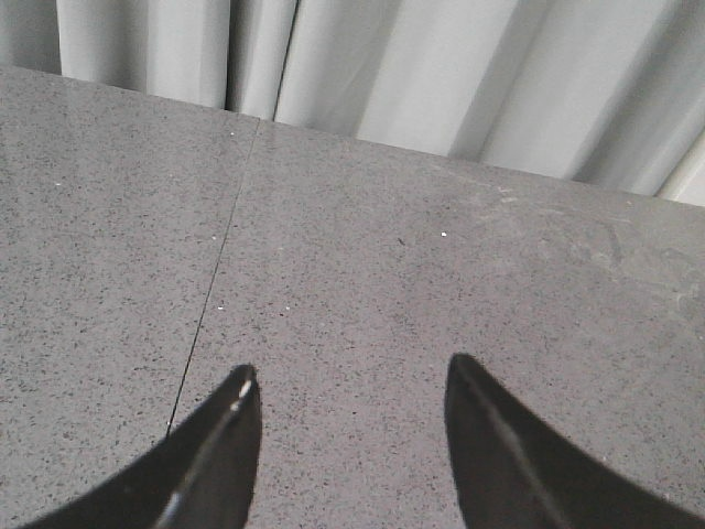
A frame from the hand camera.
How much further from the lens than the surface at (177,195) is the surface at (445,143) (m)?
0.174 m.

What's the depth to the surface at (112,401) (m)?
0.348 m.

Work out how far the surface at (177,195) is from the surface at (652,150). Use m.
0.594 m.

